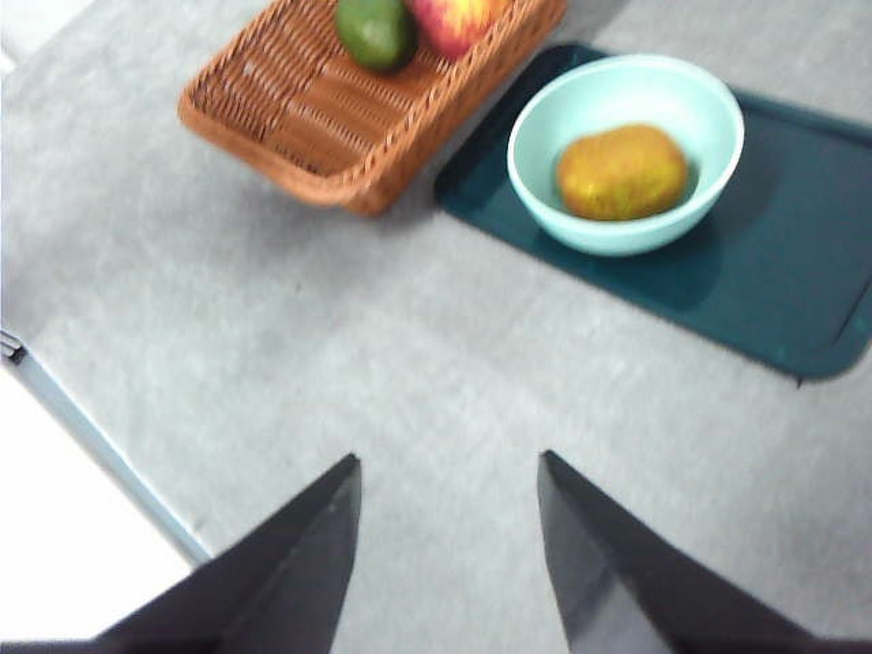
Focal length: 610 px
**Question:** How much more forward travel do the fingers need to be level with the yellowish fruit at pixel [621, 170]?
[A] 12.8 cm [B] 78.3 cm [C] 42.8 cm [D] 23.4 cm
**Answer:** D

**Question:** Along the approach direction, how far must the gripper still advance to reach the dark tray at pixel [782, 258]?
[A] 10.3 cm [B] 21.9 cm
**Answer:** B

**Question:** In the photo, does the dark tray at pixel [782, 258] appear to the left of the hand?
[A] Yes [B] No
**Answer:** B

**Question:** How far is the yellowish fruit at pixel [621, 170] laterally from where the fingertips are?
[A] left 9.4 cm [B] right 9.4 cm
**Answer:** B

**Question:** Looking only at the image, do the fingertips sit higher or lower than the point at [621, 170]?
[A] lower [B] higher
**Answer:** A

